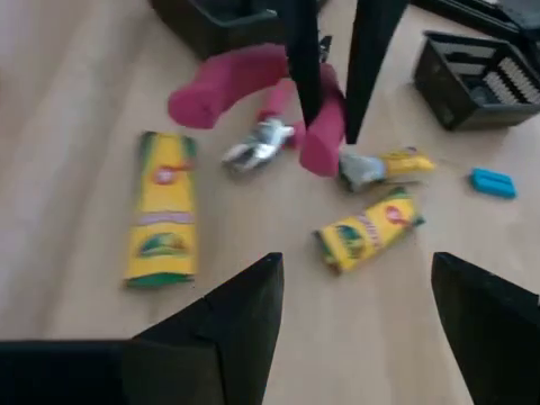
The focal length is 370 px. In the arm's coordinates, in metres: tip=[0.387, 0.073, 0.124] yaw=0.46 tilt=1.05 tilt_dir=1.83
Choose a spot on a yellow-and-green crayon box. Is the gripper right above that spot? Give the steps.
Yellow-and-green crayon box: pixel (164, 243)
Where the gripper would land: (268, 369)
Offset right in the picture ≈ -0.070 m
Offset up in the picture ≈ 0.053 m
Picture right, in the arm's axes = (cos(yaw), sin(yaw)) = (cos(0.46), sin(0.46)) = (0.896, 0.444)
Picture up, in the arm's axes = (-sin(yaw), cos(yaw)) = (-0.444, 0.896)
Move = offset right × picture right + offset up × picture up = -0.070 × (0.896, 0.444) + 0.053 × (-0.444, 0.896) = (-0.086, 0.016) m
New position = tip + move = (0.387, 0.073) + (-0.086, 0.016) = (0.301, 0.089) m
Distance to move = √((-0.086)² + 0.016²) = 0.087 m
Lined up (within 0.02 m)? 0.087 ≥ 0.02, so no
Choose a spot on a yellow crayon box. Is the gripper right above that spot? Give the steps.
Yellow crayon box: pixel (357, 236)
Where the gripper would land: (268, 369)
Offset right in the picture ≈ 0.048 m
Offset up in the picture ≈ 0.084 m
Picture right, in the arm's axes = (cos(yaw), sin(yaw)) = (cos(0.46), sin(0.46)) = (0.896, 0.444)
Picture up, in the arm's axes = (-sin(yaw), cos(yaw)) = (-0.444, 0.896)
Move = offset right × picture right + offset up × picture up = 0.048 × (0.896, 0.444) + 0.084 × (-0.444, 0.896) = (0.006, 0.097) m
New position = tip + move = (0.387, 0.073) + (0.006, 0.097) = (0.393, 0.170) m
Distance to move = √(0.006² + 0.097²) = 0.097 m
Lined up (within 0.02 m)? 0.097 ≥ 0.02, so no
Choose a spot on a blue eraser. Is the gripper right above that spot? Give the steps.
Blue eraser: pixel (492, 183)
Where the gripper would land: (268, 369)
Offset right in the picture ≈ 0.206 m
Offset up in the picture ≈ 0.188 m
Picture right, in the arm's axes = (cos(yaw), sin(yaw)) = (cos(0.46), sin(0.46)) = (0.896, 0.444)
Picture up, in the arm's axes = (-sin(yaw), cos(yaw)) = (-0.444, 0.896)
Move = offset right × picture right + offset up × picture up = 0.206 × (0.896, 0.444) + 0.188 × (-0.444, 0.896) = (0.101, 0.260) m
New position = tip + move = (0.387, 0.073) + (0.101, 0.260) = (0.488, 0.333) m
Distance to move = √(0.101² + 0.260²) = 0.279 m
Lined up (within 0.02 m)? 0.279 ≥ 0.02, so no
